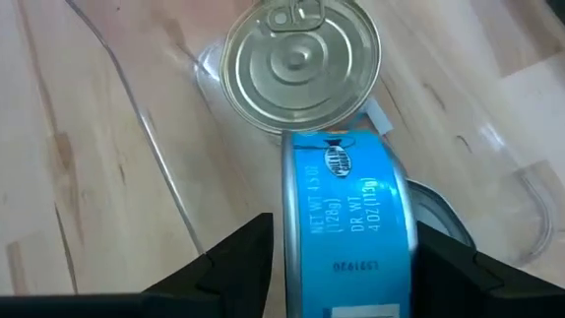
Robot self-check: advance 0.04 metres in gripper direction; still short of the lid @ (299, 74)?
Answer:
yes
how much do i slide the jaws over and up or down so they're lined up on the lid @ (299, 74)
I need it in m.
Answer:
left: 0.013, then up: 0.046
Depth to the blue-labelled can, please. I need it in m. Number only.
Answer:
0.077
